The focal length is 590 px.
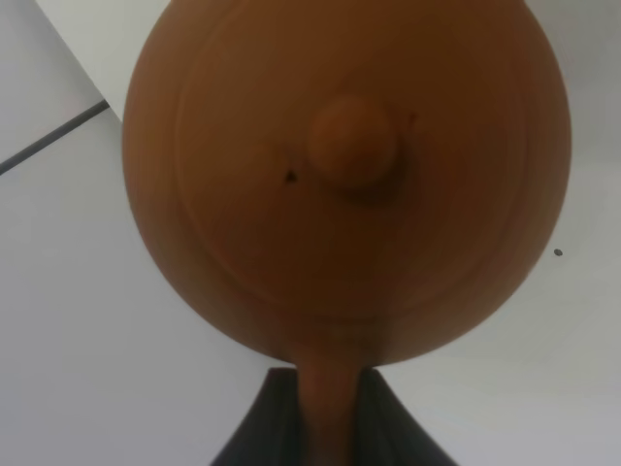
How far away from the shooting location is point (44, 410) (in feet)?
1.061

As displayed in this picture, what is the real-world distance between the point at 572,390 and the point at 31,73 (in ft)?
0.860

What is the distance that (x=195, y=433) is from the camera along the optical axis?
0.319 metres

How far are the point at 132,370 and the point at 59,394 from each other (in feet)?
0.144

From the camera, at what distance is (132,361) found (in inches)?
12.29

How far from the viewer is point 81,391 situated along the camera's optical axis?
0.319 metres

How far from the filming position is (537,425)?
26.0cm

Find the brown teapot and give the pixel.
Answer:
(350, 175)

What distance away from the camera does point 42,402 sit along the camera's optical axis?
1.057ft

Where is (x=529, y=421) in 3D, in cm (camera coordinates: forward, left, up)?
(26.1, -9.6, -8.4)

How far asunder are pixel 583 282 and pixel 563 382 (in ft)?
0.172

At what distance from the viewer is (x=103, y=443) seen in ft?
1.066

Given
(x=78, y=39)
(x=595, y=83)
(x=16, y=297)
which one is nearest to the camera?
(x=595, y=83)

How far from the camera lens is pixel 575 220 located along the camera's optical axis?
201mm

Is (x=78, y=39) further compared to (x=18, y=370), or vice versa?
(x=18, y=370)

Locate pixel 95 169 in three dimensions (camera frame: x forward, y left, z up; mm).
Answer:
(279, 100, 29)

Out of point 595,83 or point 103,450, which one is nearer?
point 595,83

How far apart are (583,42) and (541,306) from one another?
105 mm
